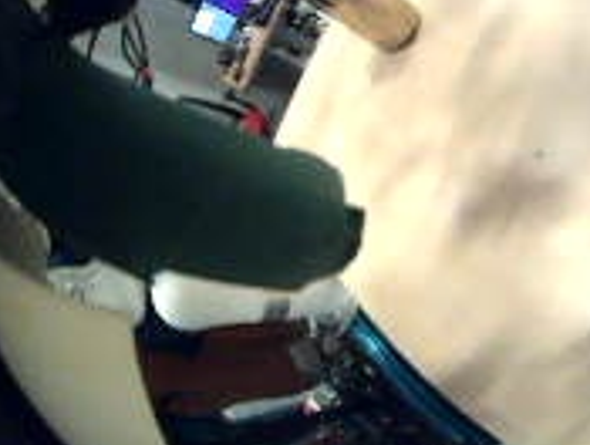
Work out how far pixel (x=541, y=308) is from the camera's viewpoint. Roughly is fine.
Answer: Pixel (x=541, y=308) sits about 17cm away.
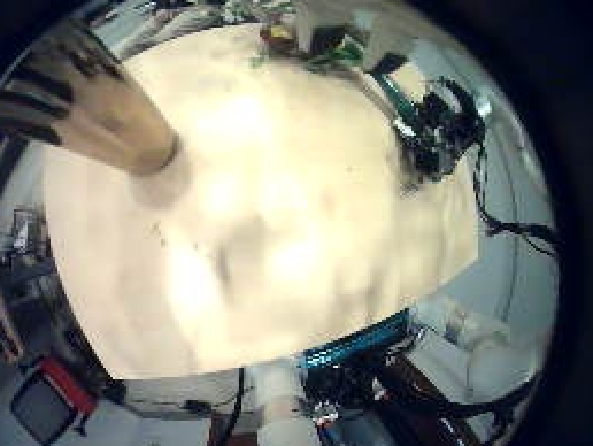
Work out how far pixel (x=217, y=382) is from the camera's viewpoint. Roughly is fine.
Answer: Pixel (x=217, y=382) sits about 83cm away.
